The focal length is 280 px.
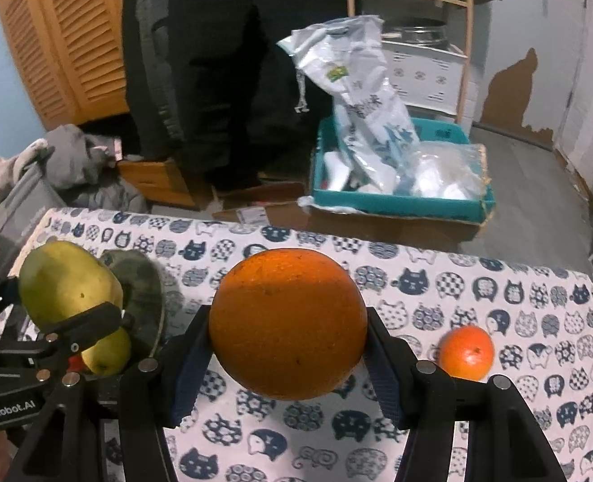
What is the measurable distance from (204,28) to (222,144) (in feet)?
0.848

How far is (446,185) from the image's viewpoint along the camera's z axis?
0.456 metres

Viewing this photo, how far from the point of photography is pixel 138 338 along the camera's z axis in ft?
1.025

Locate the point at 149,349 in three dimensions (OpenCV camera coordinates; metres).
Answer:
(-0.186, 0.139, 0.300)

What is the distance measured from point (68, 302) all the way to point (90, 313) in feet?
0.052

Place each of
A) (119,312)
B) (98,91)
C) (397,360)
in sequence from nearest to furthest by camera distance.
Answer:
(397,360) → (119,312) → (98,91)

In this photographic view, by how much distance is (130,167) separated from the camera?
86.0 centimetres

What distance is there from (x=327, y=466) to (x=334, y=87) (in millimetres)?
522

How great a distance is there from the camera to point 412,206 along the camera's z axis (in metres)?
0.451

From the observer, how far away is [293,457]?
0.218 metres

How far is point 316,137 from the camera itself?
592 millimetres

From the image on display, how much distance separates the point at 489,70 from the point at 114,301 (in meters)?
1.673

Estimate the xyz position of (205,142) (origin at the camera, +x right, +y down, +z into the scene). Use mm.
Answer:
(-192, -210, 544)

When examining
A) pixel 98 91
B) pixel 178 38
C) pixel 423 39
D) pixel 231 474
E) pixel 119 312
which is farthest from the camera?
pixel 98 91

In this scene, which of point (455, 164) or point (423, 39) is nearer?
point (455, 164)

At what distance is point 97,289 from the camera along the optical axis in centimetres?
12.6

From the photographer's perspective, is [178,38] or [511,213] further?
[511,213]

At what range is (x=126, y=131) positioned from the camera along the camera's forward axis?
877 millimetres

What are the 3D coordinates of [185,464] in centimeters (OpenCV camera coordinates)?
(-10.8, 22.4, 19.4)

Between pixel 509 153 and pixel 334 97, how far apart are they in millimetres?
1274

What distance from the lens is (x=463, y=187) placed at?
44.6 centimetres

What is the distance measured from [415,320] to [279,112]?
18.96 inches

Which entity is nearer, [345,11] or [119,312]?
[119,312]
